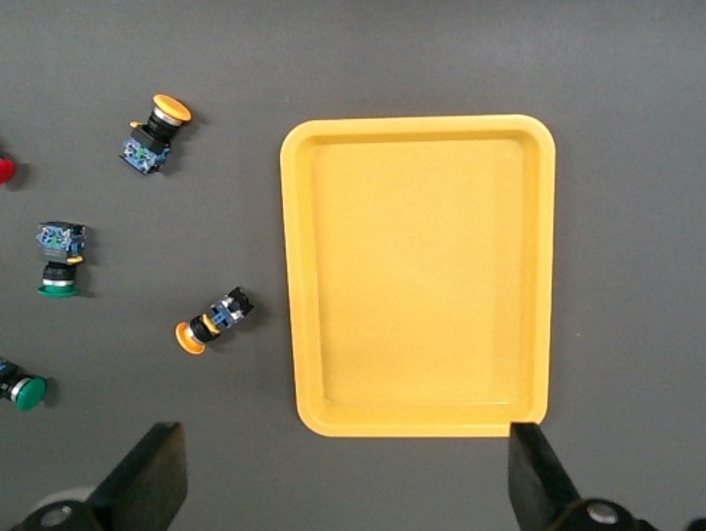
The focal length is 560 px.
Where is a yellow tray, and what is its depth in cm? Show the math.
Location: (419, 272)
Edges: (418, 118), (418, 437)
Size in pixels = 437 - 118 = 319 px
Actual size ≈ 33.2 cm
Distance = focal length · actual size / size in pixels = 560 · 33.2 / 319 = 58.3 cm
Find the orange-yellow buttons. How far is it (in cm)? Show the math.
Location: (155, 133)
Edges: (133, 166), (174, 99)
Size in pixels = √((174 - 133)² + (166 - 99)²) = 79 px
Actual size ≈ 8.0 cm
Distance = focal length · actual size / size in pixels = 560 · 8.0 / 79 = 56.7 cm
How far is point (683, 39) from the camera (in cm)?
52.3
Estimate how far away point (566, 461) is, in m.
0.61
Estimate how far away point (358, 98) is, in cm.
55.3
